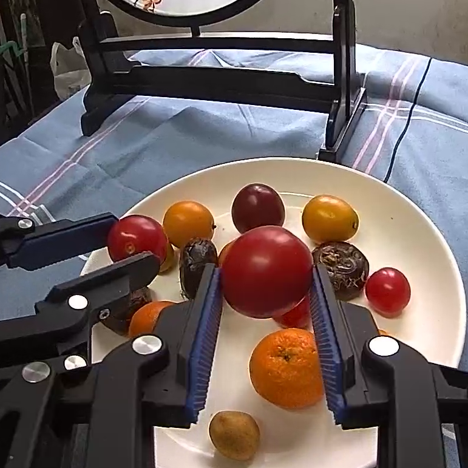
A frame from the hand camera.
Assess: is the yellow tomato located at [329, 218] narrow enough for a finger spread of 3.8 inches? Yes
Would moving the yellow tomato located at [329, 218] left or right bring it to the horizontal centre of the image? Left
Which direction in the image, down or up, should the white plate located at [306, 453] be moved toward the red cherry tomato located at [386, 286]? Up
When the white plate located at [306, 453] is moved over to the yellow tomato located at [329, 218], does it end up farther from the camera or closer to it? Farther
